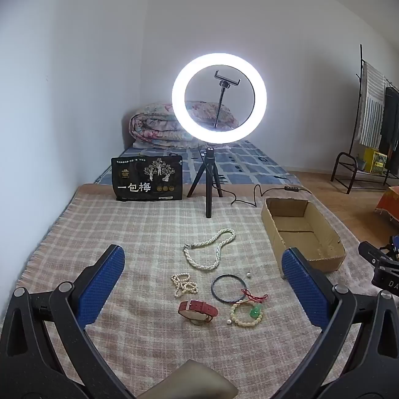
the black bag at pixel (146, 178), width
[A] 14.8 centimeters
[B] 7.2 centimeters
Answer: A
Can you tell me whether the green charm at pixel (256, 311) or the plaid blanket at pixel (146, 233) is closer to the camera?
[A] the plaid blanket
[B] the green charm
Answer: B
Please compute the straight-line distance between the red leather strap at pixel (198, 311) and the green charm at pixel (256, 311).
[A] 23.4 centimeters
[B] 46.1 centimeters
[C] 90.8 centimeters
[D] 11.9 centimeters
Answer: D
